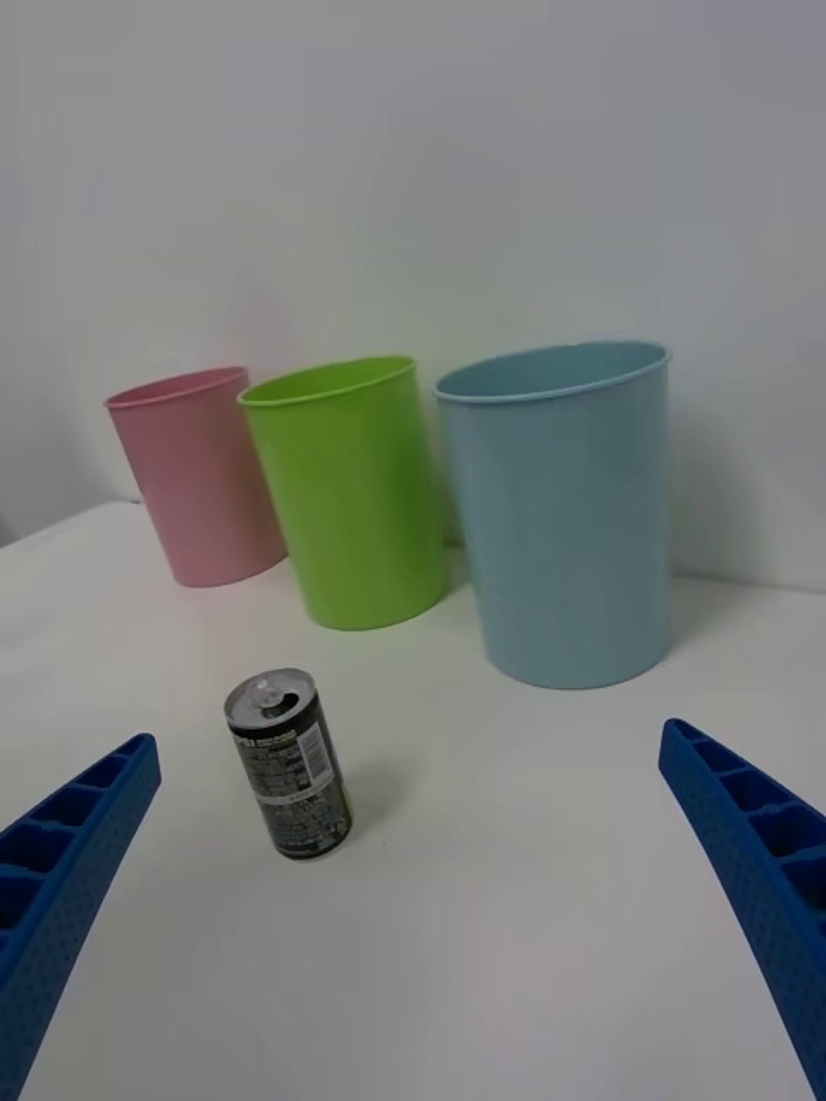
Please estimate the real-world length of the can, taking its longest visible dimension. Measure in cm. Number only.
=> 11.2
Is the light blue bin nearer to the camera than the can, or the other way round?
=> can
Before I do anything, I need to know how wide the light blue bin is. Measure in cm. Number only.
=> 14.1
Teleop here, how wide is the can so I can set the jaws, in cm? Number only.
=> 4.8
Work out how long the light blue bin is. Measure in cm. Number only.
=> 26.4
